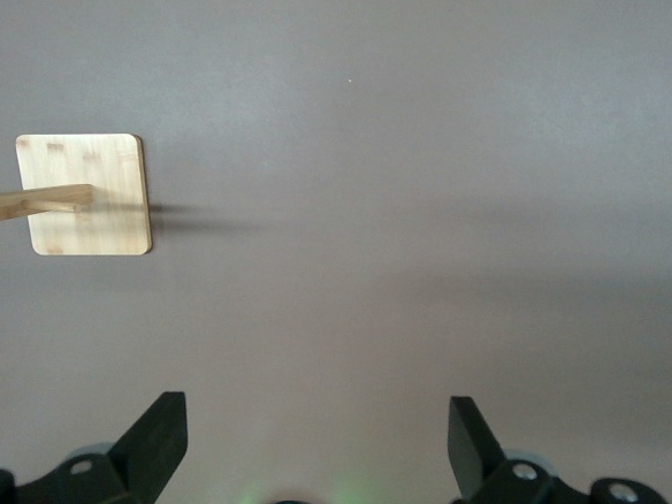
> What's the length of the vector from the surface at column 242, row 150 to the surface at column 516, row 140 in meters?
0.357
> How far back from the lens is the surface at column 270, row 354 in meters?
0.650
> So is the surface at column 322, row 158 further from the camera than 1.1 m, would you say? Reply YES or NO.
NO
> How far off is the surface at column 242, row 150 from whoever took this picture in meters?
0.588
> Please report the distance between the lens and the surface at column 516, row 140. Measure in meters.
0.572
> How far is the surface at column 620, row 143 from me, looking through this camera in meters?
0.568
